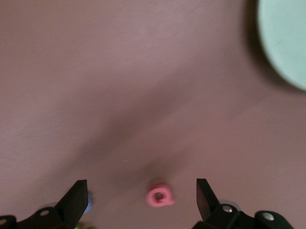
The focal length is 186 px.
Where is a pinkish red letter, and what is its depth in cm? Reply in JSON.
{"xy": [161, 195], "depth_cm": 26.5}
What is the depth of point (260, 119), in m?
0.25
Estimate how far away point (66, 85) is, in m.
0.22
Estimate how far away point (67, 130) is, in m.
0.23
